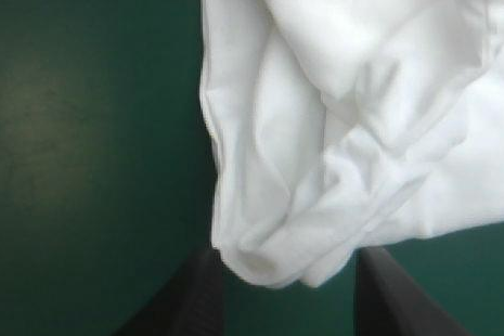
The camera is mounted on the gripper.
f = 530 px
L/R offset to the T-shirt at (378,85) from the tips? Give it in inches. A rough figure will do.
right 1
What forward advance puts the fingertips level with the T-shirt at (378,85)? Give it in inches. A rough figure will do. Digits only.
2
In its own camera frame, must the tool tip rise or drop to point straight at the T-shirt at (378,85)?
up
